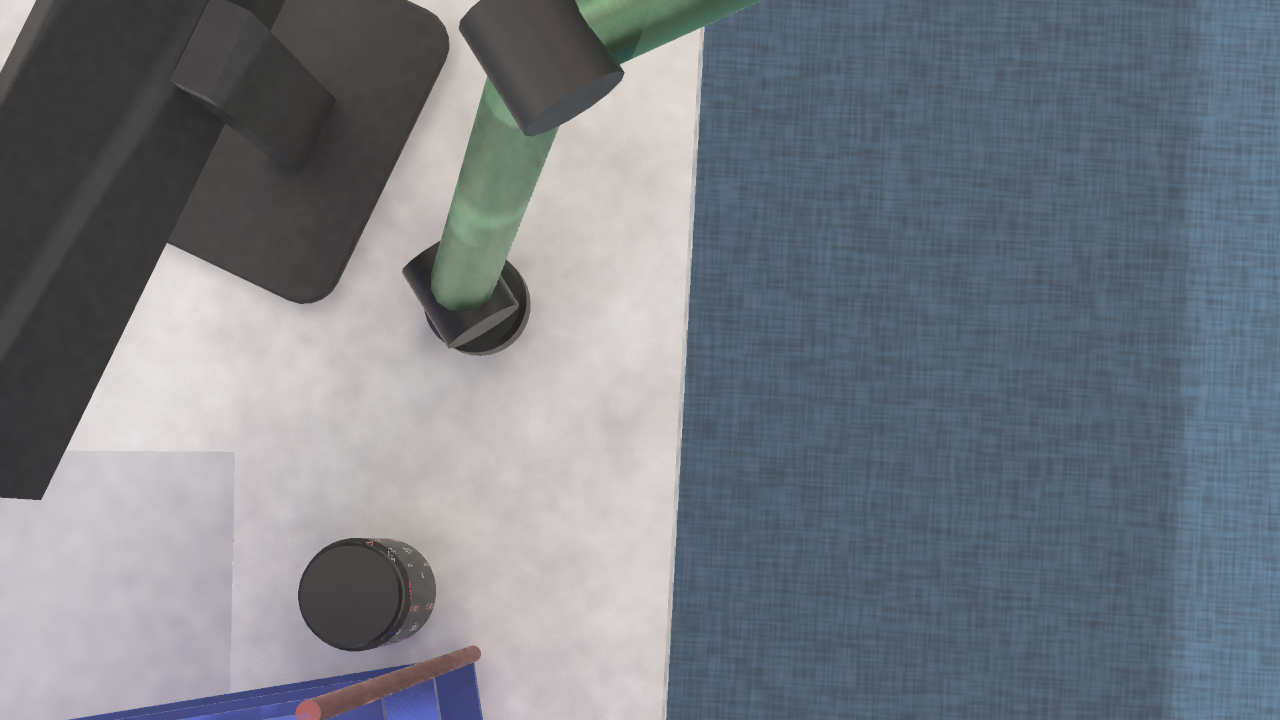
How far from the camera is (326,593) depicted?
4.861 ft

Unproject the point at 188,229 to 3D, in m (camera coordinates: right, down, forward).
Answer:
(-0.307, -0.089, 1.634)

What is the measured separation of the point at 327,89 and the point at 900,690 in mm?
956

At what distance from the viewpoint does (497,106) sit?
1.111 meters

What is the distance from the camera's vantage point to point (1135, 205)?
233.0 centimetres

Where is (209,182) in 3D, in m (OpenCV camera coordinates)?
(-0.293, -0.121, 1.636)

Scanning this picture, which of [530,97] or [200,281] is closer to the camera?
[530,97]

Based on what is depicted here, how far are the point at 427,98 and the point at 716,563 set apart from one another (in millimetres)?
811

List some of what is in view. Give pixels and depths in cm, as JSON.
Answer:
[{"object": "jar", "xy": [366, 593], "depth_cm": 148.0}]

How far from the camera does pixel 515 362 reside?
162.5 centimetres

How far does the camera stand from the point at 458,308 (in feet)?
4.890

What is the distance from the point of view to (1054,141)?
7.673 ft

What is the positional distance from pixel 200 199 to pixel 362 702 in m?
0.585

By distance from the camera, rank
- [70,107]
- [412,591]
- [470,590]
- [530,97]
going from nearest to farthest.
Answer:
[530,97]
[70,107]
[412,591]
[470,590]

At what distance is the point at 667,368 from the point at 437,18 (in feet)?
0.938

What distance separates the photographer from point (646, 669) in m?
1.604

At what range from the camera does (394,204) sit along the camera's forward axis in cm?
163.8
